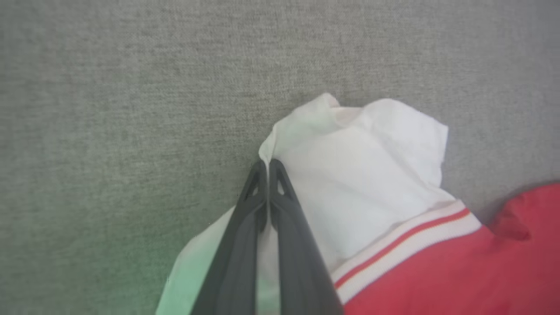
(1) I'd like the distance from the camera to the surface at x=127, y=110. (Unit: centimetres) Tell me briefly.
Solution: Depth: 8.6 cm.
(2) I'd like the distance from the camera to the surface at x=401, y=71. (Unit: centimetres) Tell me briefly.
Solution: Depth: 11.7 cm.
(3) I'd like the distance from the camera to the surface at x=467, y=112. (Unit: centimetres) Tell me briefly.
Solution: Depth: 13.0 cm.
